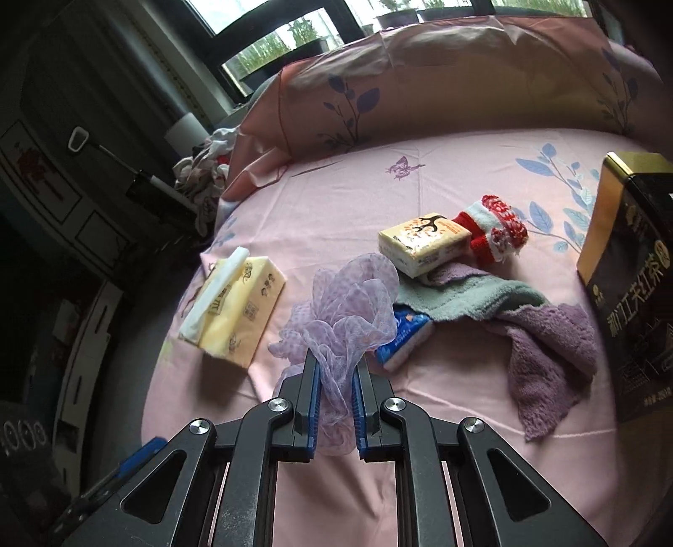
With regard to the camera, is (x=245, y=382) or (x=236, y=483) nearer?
(x=236, y=483)

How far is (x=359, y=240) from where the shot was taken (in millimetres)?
296

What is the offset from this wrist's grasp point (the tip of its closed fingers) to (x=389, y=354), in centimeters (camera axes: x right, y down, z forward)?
(3.9, 1.2, 5.4)

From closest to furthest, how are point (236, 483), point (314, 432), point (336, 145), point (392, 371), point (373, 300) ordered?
point (236, 483), point (314, 432), point (373, 300), point (392, 371), point (336, 145)

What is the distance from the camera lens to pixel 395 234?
0.216 meters

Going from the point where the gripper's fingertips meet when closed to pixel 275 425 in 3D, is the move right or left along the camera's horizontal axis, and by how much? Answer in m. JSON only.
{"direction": "left", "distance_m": 0.019}

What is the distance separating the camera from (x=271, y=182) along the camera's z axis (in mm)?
479

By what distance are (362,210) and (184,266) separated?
146.9 cm

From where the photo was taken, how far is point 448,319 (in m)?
0.177

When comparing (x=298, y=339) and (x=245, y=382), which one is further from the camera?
(x=245, y=382)

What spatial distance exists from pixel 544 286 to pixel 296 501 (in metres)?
0.276

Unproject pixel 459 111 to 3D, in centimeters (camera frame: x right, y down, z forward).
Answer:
(21.8, -30.7, 33.5)

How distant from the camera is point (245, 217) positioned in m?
0.443

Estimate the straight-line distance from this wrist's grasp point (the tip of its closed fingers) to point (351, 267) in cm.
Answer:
5.0

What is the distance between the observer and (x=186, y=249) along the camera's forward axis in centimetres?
149.6

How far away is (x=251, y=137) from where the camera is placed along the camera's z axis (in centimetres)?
49.1

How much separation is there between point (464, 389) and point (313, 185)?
37.1 centimetres

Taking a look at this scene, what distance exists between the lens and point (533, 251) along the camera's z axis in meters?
0.190

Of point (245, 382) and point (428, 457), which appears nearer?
point (428, 457)

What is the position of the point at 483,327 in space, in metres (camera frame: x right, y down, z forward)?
(0.119, 0.031, 0.181)

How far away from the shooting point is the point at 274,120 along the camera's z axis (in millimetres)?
474

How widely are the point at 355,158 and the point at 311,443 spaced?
437 millimetres

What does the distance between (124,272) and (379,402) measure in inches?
90.33

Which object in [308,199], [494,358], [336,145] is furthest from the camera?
[336,145]

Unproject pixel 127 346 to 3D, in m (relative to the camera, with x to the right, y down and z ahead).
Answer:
(-1.373, 0.387, 1.291)

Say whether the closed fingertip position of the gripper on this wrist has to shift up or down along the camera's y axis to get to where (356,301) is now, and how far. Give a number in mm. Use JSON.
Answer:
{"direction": "up", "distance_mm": 30}

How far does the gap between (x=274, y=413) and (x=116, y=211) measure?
7.641ft
